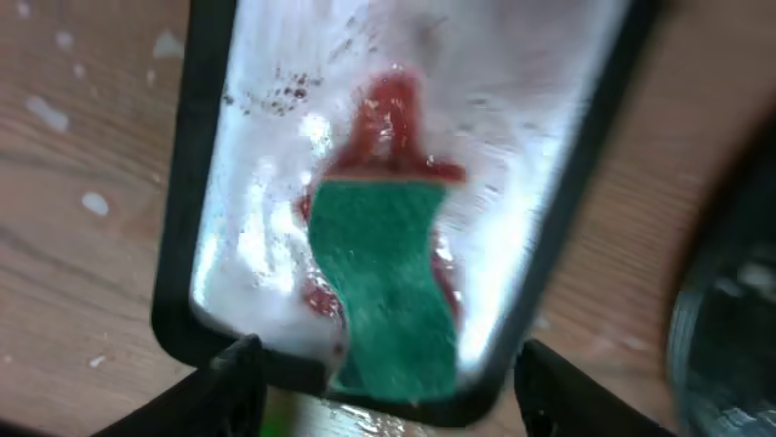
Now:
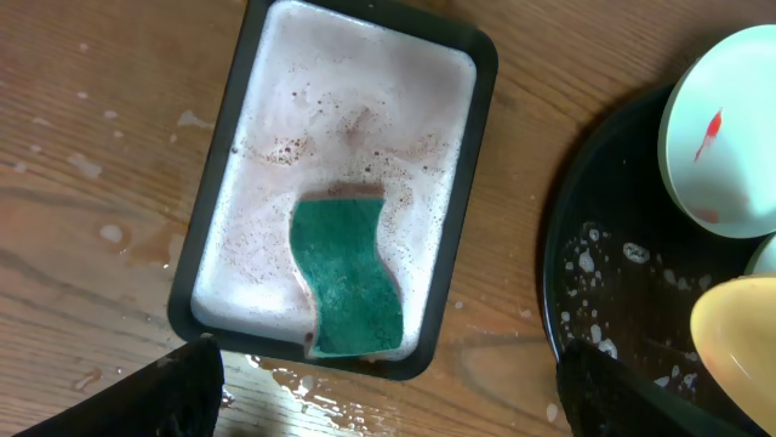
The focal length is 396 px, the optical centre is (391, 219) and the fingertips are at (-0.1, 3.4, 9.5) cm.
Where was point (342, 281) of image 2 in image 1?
[376, 305]
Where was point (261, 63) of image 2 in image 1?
out of view
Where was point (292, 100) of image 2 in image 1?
[311, 5]
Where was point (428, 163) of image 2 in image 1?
[527, 118]
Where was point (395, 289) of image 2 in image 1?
[451, 313]
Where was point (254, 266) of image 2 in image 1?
[262, 260]
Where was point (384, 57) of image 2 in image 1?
out of view
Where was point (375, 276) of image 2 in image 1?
[424, 293]
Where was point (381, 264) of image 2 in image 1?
[434, 278]
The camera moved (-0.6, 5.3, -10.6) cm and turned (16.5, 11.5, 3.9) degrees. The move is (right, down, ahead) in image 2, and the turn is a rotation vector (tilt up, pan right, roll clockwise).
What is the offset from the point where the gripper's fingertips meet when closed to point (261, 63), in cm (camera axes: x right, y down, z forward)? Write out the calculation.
Same point in image 1: out of view, so can't triangulate
Depth by eye ~ 29.4 cm
Right of the camera = (x - centre x) * depth / focal length = (261 - 391) * 29.4 / 396 = -9.7 cm
Down from the camera = (y - centre y) * depth / focal length = (63 - 219) * 29.4 / 396 = -11.6 cm
Offset = (right, down, depth) - fingertips = (-9.7, -11.6, 29.4) - (-0.1, 3.4, 9.5) = (-9.6, -15.0, 19.9) cm
Between the fingers? no
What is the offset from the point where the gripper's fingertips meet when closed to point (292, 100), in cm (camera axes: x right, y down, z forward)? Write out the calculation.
Same point in image 1: (311, 5)
Lens distortion: small
With the camera's turn undone = (311, 5) rotated by (-16.5, -11.5, -3.9) degrees = (226, 135)
Shift in x = 226 - 292 = -66 px
Pixels from centre = 226 - 391 = -165 px
Depth = (focal length * move right - pixels from centre * move ahead) / shift = (396 * (-0.6) - (-165) * (-10.6)) / (-66) = (-237.6 - 1749) / (-66) = -1986.6 / (-66) = 30.1 cm
Right of the camera = (x - centre x) * depth / focal length = (292 - 391) * 30.1 / 396 = -7.5 cm
Down from the camera = (y - centre y) * depth / focal length = (100 - 219) * 30.1 / 396 = -9.0 cm
Offset = (right, down, depth) - fingertips = (-7.5, -9.0, 30.1) - (-0.1, 3.4, 9.5) = (-7.4, -12.4, 20.6) cm
Between the fingers? no
